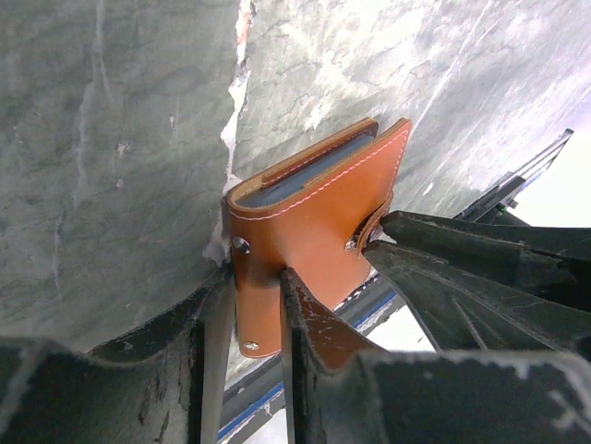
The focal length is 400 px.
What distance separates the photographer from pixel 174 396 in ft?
0.212

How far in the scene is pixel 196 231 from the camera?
12.2 cm

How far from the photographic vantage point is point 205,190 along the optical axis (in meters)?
0.114

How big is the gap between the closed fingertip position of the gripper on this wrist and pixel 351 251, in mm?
51

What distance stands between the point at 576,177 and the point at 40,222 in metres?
0.757

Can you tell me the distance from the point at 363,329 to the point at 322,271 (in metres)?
0.214

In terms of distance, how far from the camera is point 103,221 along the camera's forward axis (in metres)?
0.094

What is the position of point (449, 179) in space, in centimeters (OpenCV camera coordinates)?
(11.0, -3.0, 29.4)

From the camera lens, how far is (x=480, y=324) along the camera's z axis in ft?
0.501

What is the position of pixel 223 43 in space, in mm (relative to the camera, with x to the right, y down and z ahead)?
(-16, -40, 89)

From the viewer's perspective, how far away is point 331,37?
0.375 feet

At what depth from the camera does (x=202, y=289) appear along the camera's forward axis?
11.3 cm

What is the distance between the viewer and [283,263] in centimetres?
14.3

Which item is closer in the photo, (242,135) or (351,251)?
(242,135)

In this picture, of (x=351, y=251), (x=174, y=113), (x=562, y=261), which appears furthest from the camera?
(x=351, y=251)

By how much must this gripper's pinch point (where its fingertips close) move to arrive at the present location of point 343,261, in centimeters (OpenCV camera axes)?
(3.7, -0.1, 3.2)

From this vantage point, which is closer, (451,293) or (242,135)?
(242,135)

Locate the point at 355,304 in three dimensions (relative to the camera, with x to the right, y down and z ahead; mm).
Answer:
(46, 65, 317)

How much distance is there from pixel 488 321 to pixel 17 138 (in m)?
0.153

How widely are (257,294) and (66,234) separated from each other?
0.251 ft

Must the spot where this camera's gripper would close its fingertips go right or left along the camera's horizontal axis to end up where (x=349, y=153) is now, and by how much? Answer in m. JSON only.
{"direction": "right", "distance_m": 0.035}

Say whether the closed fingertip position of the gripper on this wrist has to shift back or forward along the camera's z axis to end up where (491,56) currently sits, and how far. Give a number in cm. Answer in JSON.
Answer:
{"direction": "forward", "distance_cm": 6.1}

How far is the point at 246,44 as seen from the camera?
0.308 ft

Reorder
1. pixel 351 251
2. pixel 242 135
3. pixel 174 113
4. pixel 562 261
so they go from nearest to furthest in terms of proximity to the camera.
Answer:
pixel 174 113
pixel 242 135
pixel 562 261
pixel 351 251

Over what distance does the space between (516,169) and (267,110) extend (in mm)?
452

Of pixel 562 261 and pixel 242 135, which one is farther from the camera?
pixel 562 261
